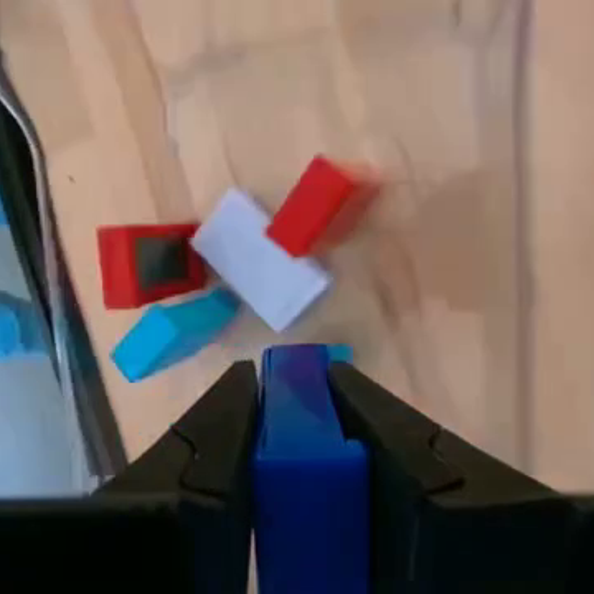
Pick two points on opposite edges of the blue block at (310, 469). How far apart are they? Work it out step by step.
Real size ≈ 1.5 cm
Edges: (253, 469), (368, 469)
Apparent size = 368 − 253 = 115 px
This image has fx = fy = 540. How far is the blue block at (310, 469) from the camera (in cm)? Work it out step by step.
Depth = focal length × real size ÷ apparent size = 540 × 1.5 ÷ 115 = 7.0 cm
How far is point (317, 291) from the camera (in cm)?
23.6
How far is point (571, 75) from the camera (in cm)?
20.4
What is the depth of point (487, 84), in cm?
21.5
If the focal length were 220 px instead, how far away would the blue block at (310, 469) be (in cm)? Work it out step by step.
Depth = focal length × real size ÷ apparent size = 220 × 1.5 ÷ 115 = 2.9 cm
